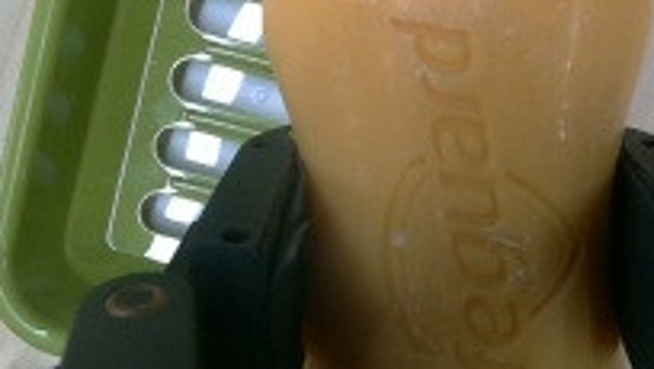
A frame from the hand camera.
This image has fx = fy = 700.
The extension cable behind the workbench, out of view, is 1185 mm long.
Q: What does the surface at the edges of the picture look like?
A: It looks like a pale, light-coloured surface.
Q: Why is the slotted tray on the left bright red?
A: It isn't red; the slotted tray on the left is green.
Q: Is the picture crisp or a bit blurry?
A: A bit blurry and low-resolution.
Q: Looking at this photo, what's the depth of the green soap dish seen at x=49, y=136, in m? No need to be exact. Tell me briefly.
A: The green soap dish seen at x=49, y=136 lies at roughly 0.16 metres from the camera.
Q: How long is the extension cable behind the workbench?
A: The extension cable is 1185 mm long.
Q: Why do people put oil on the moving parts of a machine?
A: Oil reduces friction, so the parts move smoothly and wear out more slowly.
